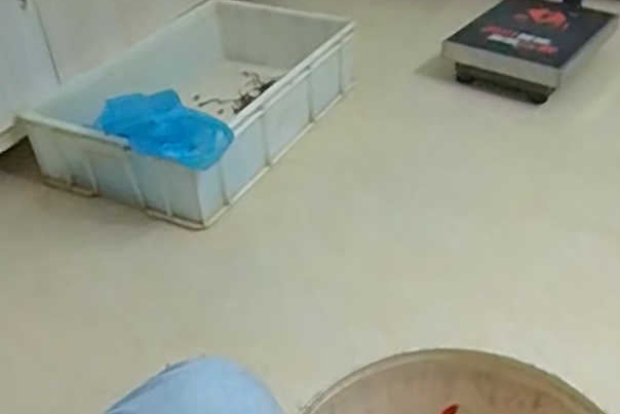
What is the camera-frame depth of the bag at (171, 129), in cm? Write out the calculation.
Opposite edges: (107, 99), (217, 162)
Real size across the view ≈ 22.8 cm
Size in pixels = √((217 - 107)² + (162 - 99)²) = 127 px
Focal length ≈ 690 px
Distance from the camera = focal length · real size / size in pixels = 690 · 22.8 / 127 = 123.9 cm
